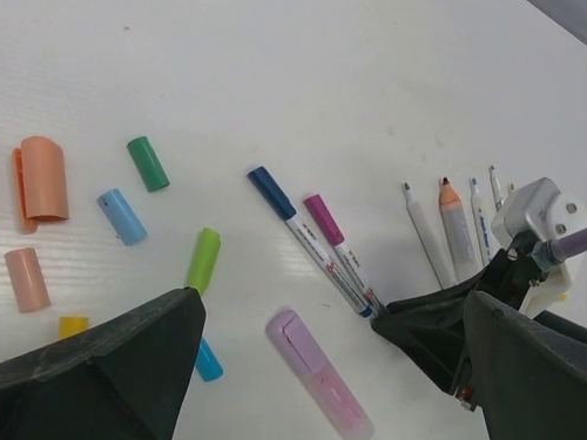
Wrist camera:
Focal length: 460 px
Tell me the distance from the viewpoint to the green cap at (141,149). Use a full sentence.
The green cap at (141,149) has a depth from the camera of 26 cm.
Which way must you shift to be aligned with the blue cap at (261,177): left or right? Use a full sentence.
With respect to the fingers, the blue cap at (261,177) is located on the left.
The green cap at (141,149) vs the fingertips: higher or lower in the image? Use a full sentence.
In the image, the green cap at (141,149) appears higher than the fingertips.
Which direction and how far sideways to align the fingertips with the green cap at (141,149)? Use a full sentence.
Seen from the wrist camera, the green cap at (141,149) is offset from the fingertips by 11 cm left.
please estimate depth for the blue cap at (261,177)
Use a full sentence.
Relative to the camera, the blue cap at (261,177) sits at a depth of 31 cm.
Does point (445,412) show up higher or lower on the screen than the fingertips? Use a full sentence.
Point (445,412) is lower in the picture.
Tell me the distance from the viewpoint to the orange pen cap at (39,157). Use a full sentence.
In this image, the depth of the orange pen cap at (39,157) is roughly 22 cm.
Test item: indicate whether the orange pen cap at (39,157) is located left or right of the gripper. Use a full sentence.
In this image, the orange pen cap at (39,157) sits on the gripper's left.
